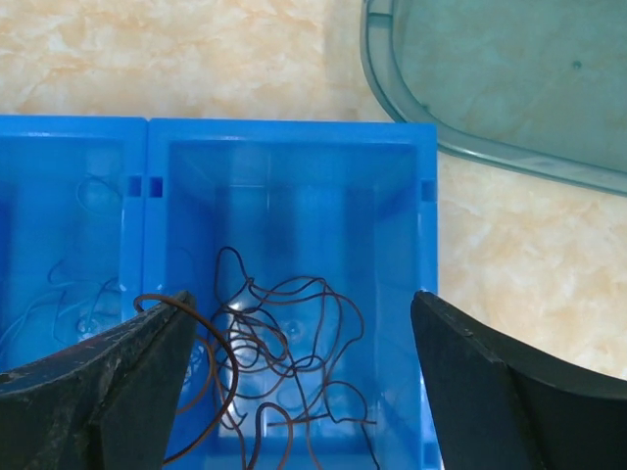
How much distance lies between pixel (277, 60) and pixel (274, 265), point to point? (in centimeters)
16.4
Pixel (232, 260) — depth? (in centimeters)
32.3
Checking: how far is pixel (467, 65) from my camera right now? (in centimeters)
34.6
